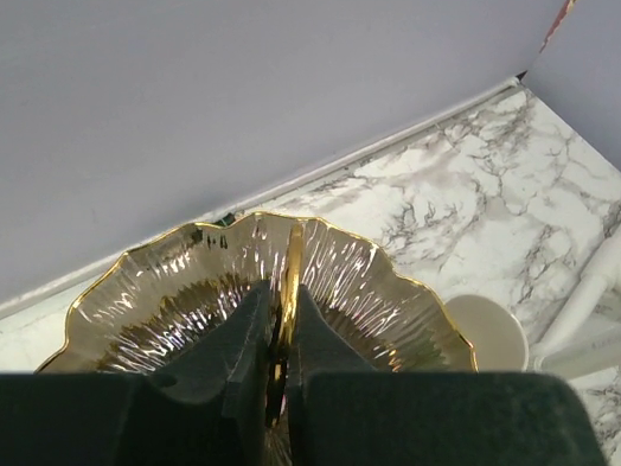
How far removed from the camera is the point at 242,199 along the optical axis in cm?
52.1

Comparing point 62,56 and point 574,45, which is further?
point 574,45

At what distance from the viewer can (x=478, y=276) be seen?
0.521 m

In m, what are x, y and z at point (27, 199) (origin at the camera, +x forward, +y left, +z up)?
(0.348, 0.216, 0.025)

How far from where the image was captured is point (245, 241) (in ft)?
0.704

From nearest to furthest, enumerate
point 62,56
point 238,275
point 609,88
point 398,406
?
1. point 398,406
2. point 238,275
3. point 62,56
4. point 609,88

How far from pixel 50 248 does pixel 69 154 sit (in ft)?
0.350

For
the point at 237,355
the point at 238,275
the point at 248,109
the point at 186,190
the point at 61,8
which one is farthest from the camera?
the point at 186,190

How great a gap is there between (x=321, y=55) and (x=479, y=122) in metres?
0.322

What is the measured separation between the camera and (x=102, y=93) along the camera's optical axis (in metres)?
0.318

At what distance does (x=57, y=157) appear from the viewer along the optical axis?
33.5 centimetres

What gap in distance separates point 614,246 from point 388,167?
0.909ft

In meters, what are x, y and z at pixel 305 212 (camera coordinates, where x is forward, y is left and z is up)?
(0.524, 0.006, 0.023)

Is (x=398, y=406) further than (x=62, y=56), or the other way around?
(x=62, y=56)

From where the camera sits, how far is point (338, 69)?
45.4 centimetres

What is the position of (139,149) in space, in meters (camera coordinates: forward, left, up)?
(0.379, 0.141, 0.068)

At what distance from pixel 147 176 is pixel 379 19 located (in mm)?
258

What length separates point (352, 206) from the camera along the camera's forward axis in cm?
54.1

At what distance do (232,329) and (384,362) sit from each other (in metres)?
0.113

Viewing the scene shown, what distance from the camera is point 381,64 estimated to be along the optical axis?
0.490 meters

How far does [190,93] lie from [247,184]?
0.522ft

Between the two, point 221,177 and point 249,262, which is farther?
point 221,177

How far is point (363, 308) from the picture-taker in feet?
0.692
